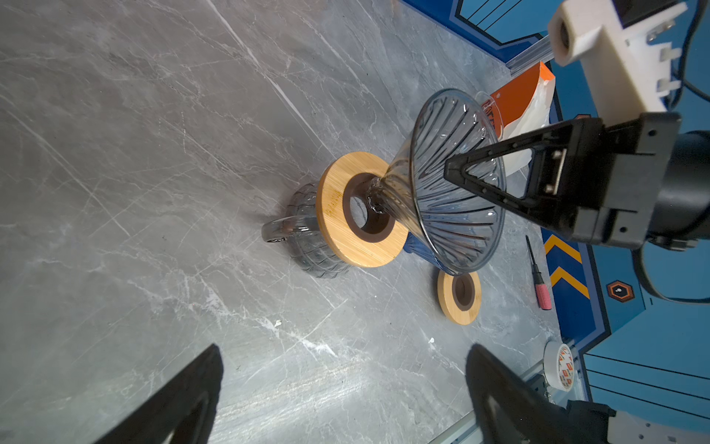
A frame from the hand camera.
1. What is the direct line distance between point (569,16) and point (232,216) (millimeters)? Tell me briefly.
Going straight from point (569,16) to point (232,216) covers 303mm.
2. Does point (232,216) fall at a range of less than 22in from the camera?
yes
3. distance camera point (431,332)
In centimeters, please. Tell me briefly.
From the viewpoint of this photo, point (431,332) is 39.0cm away.
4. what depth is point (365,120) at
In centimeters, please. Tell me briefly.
The depth of point (365,120) is 38.6cm.
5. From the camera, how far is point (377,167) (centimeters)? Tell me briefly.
Relative to the camera, point (377,167) sits at a depth of 23.6cm.
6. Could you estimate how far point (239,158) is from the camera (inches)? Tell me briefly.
Point (239,158) sits 10.9in from the camera.
